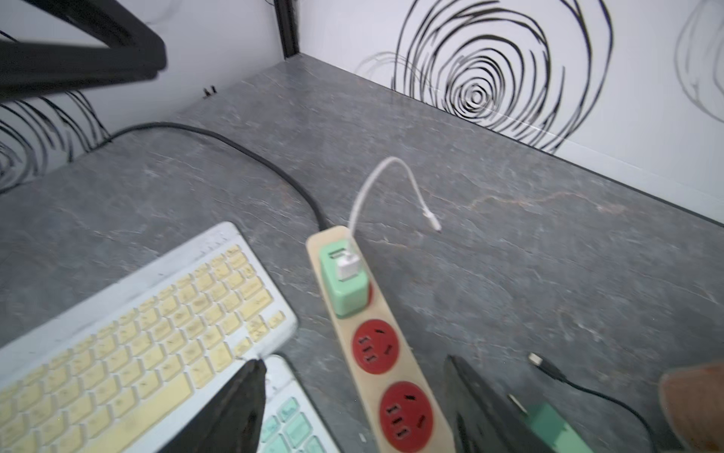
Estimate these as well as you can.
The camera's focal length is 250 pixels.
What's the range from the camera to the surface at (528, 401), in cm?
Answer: 20 centimeters.
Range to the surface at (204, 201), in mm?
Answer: 311 millimeters.
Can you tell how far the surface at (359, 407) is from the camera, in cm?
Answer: 20 centimeters.
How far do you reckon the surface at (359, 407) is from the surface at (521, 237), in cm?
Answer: 24 centimeters.
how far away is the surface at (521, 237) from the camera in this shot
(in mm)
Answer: 287 millimeters.
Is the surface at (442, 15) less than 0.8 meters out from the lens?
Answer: Yes.
